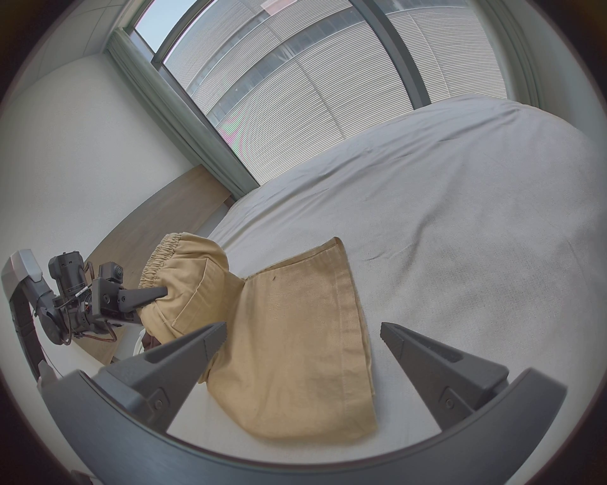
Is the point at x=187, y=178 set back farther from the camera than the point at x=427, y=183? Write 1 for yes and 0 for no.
1
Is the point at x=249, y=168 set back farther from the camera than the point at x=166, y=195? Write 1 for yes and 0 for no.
1
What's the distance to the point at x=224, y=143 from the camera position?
114.7 cm
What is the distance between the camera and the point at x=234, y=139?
114.9 cm
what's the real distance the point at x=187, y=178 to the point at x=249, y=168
51.9 cm
